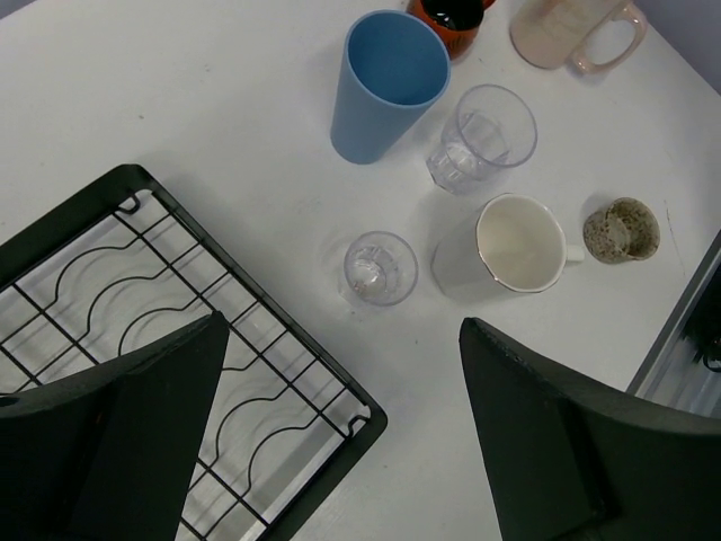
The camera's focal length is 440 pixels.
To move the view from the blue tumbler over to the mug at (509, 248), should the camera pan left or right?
right

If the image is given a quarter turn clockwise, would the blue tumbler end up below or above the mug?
above

